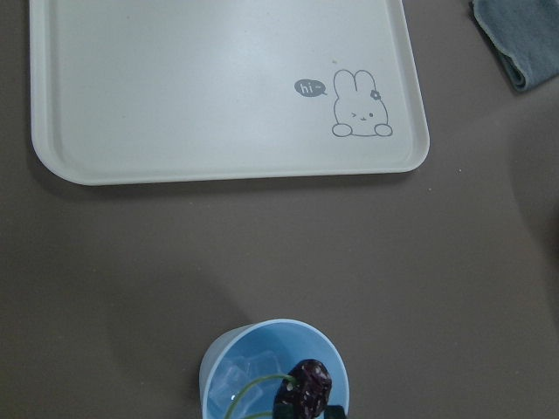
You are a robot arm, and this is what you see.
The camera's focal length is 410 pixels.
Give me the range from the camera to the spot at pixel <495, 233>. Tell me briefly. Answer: 378 millimetres from the camera.
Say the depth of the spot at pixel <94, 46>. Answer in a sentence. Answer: The depth is 287 millimetres.
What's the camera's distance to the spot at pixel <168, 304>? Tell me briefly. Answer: About 269 millimetres from the camera.
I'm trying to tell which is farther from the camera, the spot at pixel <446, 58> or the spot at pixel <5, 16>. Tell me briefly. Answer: The spot at pixel <446, 58>, by depth.
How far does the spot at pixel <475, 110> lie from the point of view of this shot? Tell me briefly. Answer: Roughly 402 millimetres.
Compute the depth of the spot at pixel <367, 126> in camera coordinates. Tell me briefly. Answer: Estimated at 352 millimetres.
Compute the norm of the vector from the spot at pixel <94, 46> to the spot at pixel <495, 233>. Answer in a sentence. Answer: I'd say 370 millimetres.
